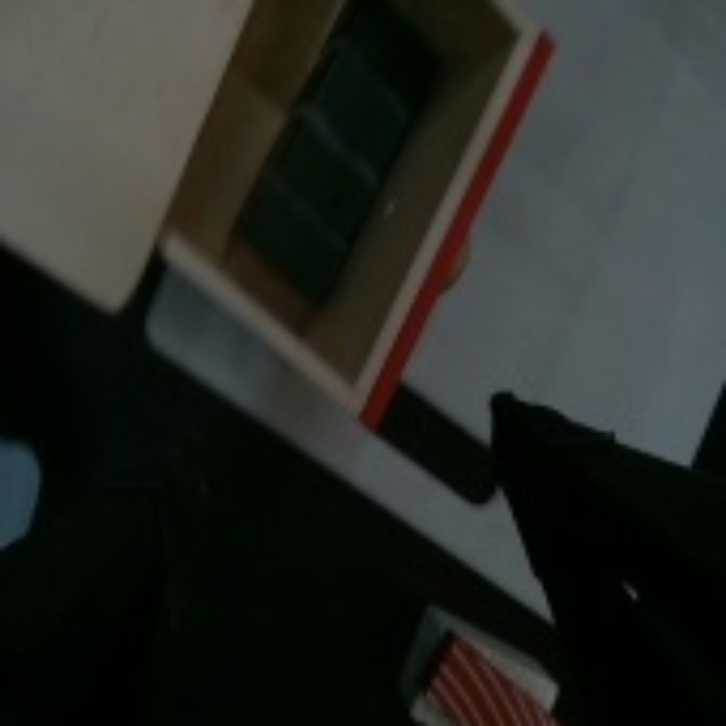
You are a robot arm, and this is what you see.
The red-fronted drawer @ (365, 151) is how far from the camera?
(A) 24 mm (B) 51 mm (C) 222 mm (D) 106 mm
(C) 222 mm
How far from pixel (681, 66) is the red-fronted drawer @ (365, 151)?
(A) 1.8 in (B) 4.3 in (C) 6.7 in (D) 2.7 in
(C) 6.7 in
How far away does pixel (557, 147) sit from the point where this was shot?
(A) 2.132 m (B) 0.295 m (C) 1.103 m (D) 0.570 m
(B) 0.295 m
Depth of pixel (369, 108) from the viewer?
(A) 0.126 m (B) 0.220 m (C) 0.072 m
(B) 0.220 m
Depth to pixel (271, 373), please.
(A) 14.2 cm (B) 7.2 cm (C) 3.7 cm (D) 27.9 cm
(D) 27.9 cm
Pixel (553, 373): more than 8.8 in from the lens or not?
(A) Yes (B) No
(A) Yes
